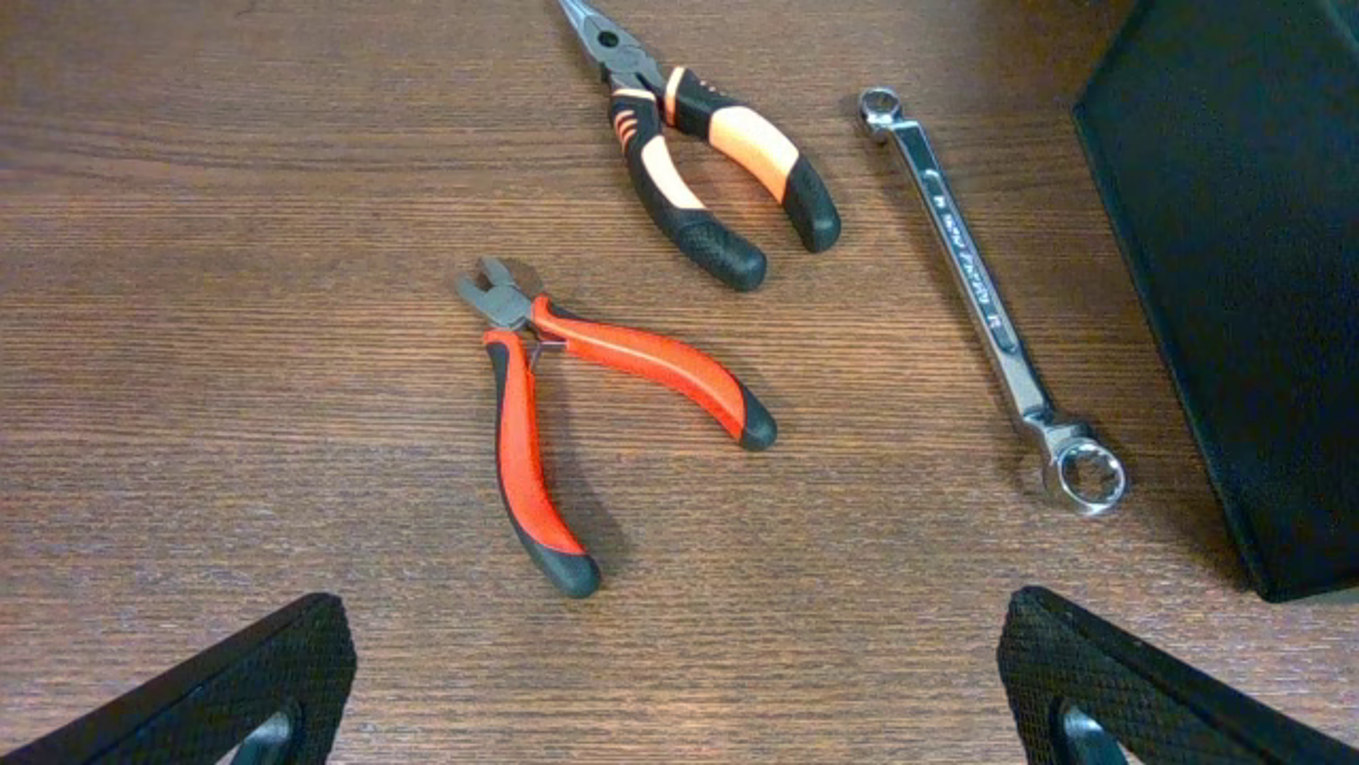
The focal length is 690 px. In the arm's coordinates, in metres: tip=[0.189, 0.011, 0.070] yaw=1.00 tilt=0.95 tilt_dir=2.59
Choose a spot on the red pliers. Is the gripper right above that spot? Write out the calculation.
Red pliers: at (633, 351)
Spot straight below the gripper: (682, 682)
Gap right in the image ≈ -0.015 m
Gap up in the image ≈ 0.087 m
Image right, in the arm's axes = (cos(yaw), sin(yaw)) = (cos(1.00), sin(1.00)) = (0.540, 0.841)
Image up, in the arm's axes = (-sin(yaw), cos(yaw)) = (-0.841, 0.540)
Move = gap right × image right + gap up × image up = -0.015 × (0.540, 0.841) + 0.087 × (-0.841, 0.540) = (-0.081, 0.034) m
Goal = tip + move = (0.189, 0.011) + (-0.081, 0.034) = (0.108, 0.045) m
Distance to move = √((-0.081)² + 0.034²) = 0.088 m
Lined up (within 0.02 m)? 0.088 ≥ 0.02, so no
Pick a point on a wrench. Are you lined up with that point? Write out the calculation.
Wrench: at (1077, 460)
Spot straight below the gripper: (682, 682)
Gap right in the image ≈ 0.109 m
Gap up in the image ≈ 0.057 m
Image right, in the arm's axes = (cos(yaw), sin(yaw)) = (cos(1.00), sin(1.00)) = (0.540, 0.841)
Image up, in the arm's axes = (-sin(yaw), cos(yaw)) = (-0.841, 0.540)
Move = gap right × image right + gap up × image up = 0.109 × (0.540, 0.841) + 0.057 × (-0.841, 0.540) = (0.011, 0.122) m
Goal = tip + move = (0.189, 0.011) + (0.011, 0.122) = (0.200, 0.133) m
Distance to move = √(0.011² + 0.122²) = 0.122 m
Lined up (within 0.02 m)? 0.122 ≥ 0.02, so no
